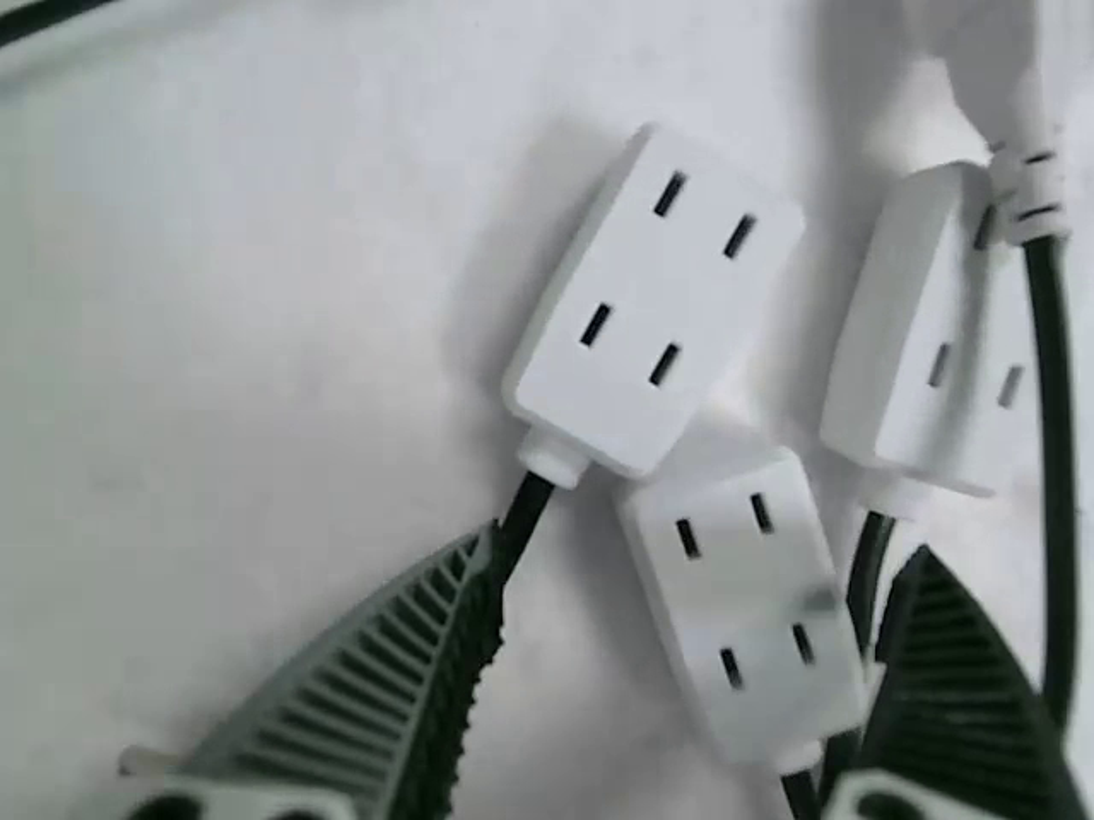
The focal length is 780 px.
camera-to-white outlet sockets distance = 11 cm
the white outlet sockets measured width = 3 cm
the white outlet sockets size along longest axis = 5 cm
